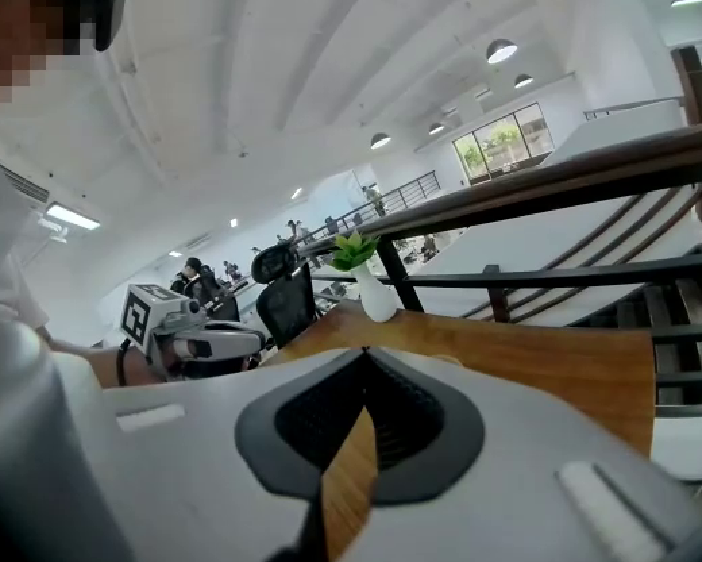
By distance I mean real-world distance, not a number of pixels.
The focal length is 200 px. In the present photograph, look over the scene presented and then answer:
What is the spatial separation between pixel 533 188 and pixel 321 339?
768mm

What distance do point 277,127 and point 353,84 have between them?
6.619 ft

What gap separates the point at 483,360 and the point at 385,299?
12.96 inches

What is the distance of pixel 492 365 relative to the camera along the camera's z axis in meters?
0.332

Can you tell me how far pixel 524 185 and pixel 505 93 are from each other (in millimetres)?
7186

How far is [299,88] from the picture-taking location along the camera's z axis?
2868 millimetres

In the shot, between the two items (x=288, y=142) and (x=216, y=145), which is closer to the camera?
(x=216, y=145)

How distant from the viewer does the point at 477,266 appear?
6.784 ft

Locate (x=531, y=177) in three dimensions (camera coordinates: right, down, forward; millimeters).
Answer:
(318, -171, 252)

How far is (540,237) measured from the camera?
4.404 feet

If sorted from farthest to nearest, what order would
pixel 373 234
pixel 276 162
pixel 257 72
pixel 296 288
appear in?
pixel 276 162
pixel 257 72
pixel 296 288
pixel 373 234

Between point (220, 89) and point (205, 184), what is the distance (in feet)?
8.428

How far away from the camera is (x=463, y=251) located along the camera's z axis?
2.140 m

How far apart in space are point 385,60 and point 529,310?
496.3 cm

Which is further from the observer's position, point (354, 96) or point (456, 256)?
point (354, 96)

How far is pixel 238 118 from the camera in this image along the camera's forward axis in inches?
116.51

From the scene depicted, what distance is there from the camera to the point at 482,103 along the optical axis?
4.023 meters

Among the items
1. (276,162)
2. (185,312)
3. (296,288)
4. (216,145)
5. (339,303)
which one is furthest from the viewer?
(276,162)

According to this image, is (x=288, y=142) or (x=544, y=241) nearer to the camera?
(x=544, y=241)

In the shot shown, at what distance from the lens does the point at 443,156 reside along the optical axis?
230.01 inches

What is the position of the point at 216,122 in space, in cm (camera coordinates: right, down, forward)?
(-255.7, -277.4, 271.4)

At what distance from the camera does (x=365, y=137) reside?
17.119ft

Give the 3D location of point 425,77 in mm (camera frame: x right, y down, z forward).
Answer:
(1781, -4908, 3310)
